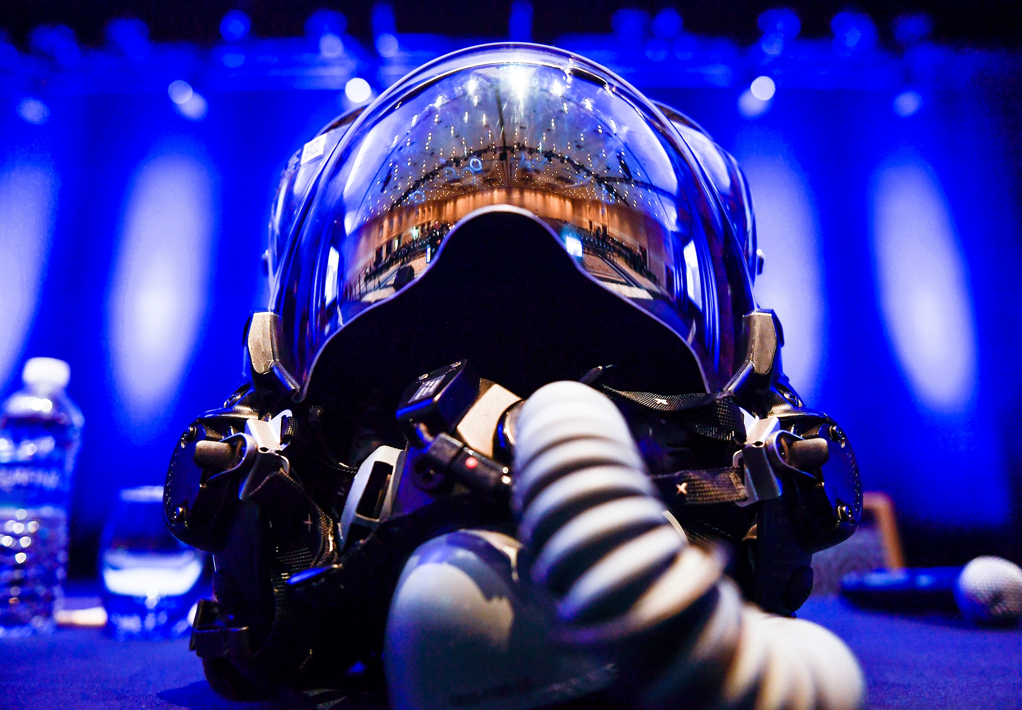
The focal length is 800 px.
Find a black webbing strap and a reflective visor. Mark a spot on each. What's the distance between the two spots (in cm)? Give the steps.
Black webbing strap: at (693, 410), depth ≈ 36.3 cm
Reflective visor: at (530, 167), depth ≈ 36.8 cm
Difference across the image ≈ 13.4 cm
Depth difference = 36.8 - 36.3 = 0.5 cm
Straight-line distance = sqrt(difference across the image^2 + depth difference^2) = sqrt(13.4^2 + 0.5^2) = 13.4 cm
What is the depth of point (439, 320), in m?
0.363
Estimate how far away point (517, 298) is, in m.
0.357
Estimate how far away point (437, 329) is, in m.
0.366
